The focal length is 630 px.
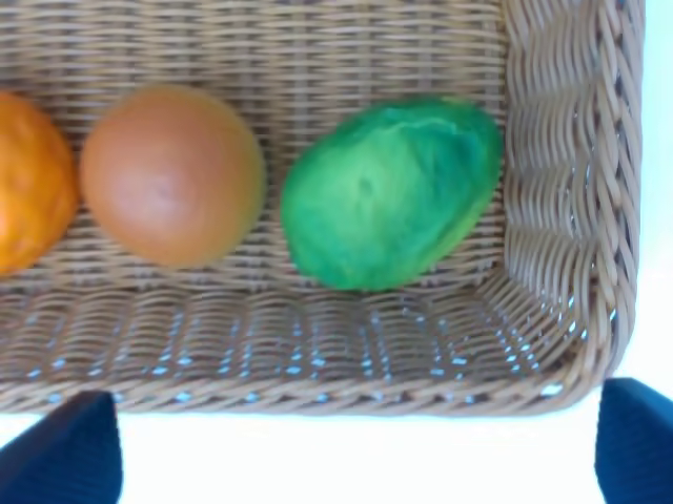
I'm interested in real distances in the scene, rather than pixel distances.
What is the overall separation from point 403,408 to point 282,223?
0.080 m

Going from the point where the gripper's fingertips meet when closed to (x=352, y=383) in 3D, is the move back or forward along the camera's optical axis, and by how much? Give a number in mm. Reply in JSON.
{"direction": "forward", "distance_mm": 103}

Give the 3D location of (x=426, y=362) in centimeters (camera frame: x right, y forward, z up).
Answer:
(3.4, 23.1, -3.9)

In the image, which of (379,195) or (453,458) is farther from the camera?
(453,458)

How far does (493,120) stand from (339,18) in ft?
0.240

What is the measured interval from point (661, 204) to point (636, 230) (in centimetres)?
8.1

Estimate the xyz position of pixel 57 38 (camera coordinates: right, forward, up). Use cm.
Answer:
(-11.1, 25.7, 8.8)

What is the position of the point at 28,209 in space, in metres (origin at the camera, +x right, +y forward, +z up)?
(-0.110, 0.230, 0.017)

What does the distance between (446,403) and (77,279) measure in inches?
6.57

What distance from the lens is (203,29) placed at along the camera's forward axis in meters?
0.254

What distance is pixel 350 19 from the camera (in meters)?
0.252

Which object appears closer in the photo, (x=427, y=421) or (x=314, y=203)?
(x=314, y=203)

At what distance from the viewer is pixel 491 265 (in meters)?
0.272

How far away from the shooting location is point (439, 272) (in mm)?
272

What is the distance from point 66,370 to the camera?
0.238m

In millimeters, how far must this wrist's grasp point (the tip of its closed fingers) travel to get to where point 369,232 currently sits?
101

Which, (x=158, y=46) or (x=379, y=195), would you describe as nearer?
(x=379, y=195)

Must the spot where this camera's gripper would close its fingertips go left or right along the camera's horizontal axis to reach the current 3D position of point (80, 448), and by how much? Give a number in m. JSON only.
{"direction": "left", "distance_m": 0.046}

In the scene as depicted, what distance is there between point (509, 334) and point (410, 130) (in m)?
0.087

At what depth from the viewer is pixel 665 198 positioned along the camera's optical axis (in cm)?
27.2

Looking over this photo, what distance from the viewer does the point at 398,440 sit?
29.5cm

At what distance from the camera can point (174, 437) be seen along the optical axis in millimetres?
303

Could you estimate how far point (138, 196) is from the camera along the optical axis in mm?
219

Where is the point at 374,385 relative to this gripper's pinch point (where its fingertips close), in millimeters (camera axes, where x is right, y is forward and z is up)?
(10, 102, -14)

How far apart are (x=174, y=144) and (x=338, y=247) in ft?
0.218
